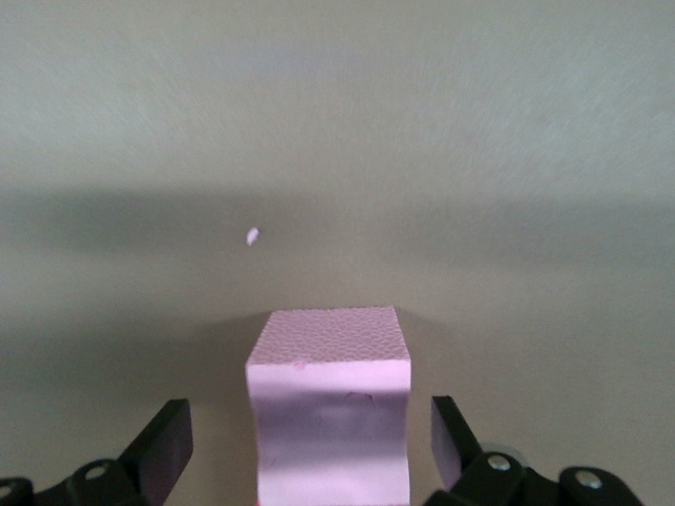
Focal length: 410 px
[INFO] Wrist-cam up/down from the gripper axis toward the pink block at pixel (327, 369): up
[INFO] TCP lateral offset to the pink block: 0.6 centimeters right
